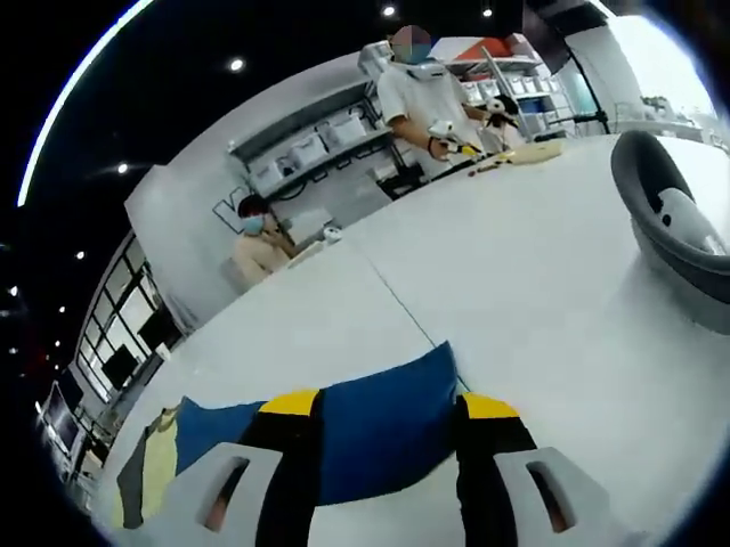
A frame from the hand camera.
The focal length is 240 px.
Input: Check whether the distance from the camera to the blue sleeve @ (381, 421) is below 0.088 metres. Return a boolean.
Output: False
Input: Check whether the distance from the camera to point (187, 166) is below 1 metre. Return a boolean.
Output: False
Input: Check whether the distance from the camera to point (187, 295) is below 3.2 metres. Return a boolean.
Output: True
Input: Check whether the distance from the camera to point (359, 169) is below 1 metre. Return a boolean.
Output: False
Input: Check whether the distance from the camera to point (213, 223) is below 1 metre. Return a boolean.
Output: False
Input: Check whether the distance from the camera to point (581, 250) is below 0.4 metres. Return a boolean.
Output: True
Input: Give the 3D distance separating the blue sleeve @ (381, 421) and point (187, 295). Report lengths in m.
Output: Roughly 2.93 metres
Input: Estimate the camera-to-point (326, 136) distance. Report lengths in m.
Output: Roughly 1.91 metres
